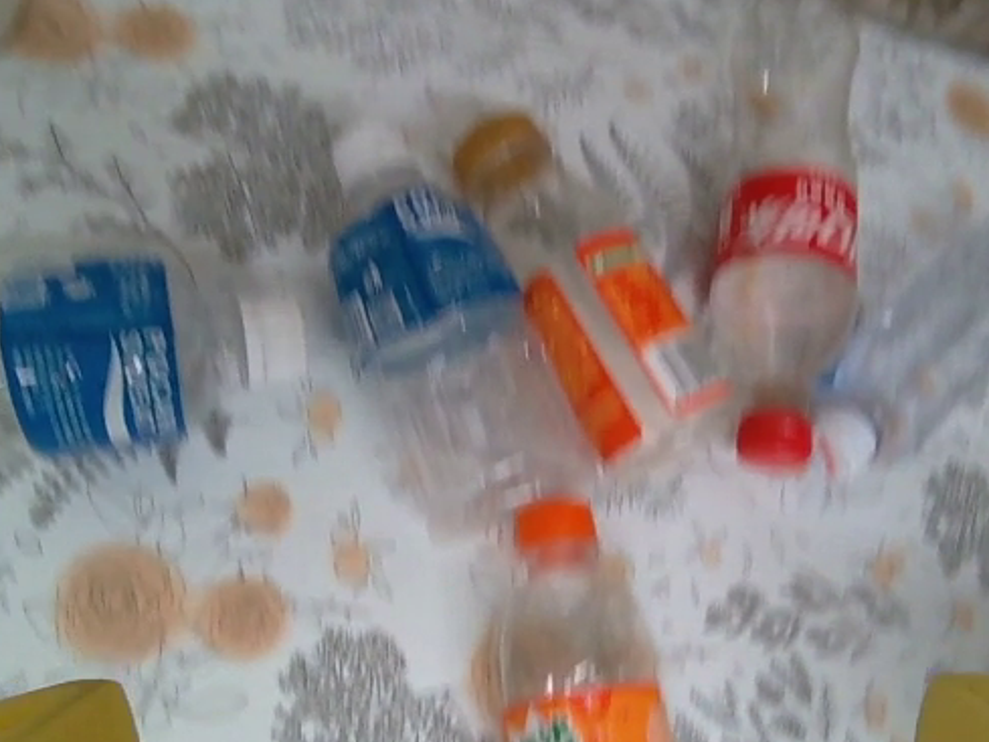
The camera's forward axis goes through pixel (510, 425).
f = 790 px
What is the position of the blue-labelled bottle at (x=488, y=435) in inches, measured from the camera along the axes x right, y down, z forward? (-0.3, 0.1, 11.9)
